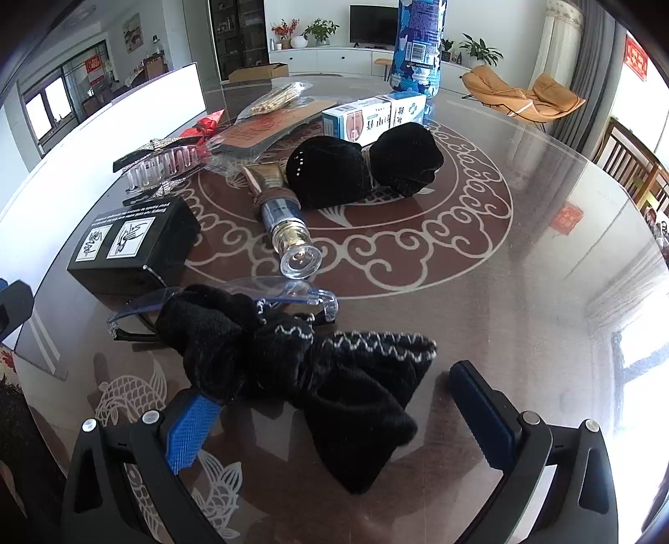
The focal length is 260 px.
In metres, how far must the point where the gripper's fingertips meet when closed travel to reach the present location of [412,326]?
0.040

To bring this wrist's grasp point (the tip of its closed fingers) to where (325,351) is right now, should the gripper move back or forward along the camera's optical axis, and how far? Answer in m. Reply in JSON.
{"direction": "back", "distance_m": 0.040}

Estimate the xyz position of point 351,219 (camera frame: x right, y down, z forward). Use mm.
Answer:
(8, -44, 165)

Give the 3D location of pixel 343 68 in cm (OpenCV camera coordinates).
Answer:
(4.8, -230.1, 198.5)

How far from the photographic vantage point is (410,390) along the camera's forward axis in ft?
0.305

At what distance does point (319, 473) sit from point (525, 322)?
139mm

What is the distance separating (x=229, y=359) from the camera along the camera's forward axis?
84mm

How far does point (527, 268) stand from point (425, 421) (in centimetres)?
12.8

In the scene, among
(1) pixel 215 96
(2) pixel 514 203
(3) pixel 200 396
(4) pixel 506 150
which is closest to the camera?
(3) pixel 200 396

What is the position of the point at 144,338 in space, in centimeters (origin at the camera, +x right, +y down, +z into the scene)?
(-11.5, 3.0, 11.7)

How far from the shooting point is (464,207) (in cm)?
17.6

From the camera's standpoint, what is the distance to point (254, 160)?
211mm

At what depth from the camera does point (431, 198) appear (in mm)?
180

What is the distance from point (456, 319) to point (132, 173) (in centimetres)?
28.3

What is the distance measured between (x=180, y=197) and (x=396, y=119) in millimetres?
218

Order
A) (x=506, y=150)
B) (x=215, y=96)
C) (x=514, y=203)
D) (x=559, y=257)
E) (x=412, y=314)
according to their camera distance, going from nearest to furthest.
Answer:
1. (x=412, y=314)
2. (x=559, y=257)
3. (x=514, y=203)
4. (x=506, y=150)
5. (x=215, y=96)

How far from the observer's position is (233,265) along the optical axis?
14.6 centimetres

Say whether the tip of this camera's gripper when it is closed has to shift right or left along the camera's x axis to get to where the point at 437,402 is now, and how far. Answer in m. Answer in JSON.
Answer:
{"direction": "right", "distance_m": 0.044}

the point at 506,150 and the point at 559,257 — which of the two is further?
the point at 506,150

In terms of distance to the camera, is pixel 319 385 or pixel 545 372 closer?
pixel 319 385

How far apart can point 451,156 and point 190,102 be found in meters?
0.418

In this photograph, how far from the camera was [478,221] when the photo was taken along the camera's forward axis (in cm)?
16.9

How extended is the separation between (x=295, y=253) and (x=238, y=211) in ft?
0.256

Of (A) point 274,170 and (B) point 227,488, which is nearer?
(B) point 227,488

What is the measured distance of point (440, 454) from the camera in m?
0.091

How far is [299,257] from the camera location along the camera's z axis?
5.08 inches

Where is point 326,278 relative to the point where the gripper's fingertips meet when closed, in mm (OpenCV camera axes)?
(-8, -41, 12)
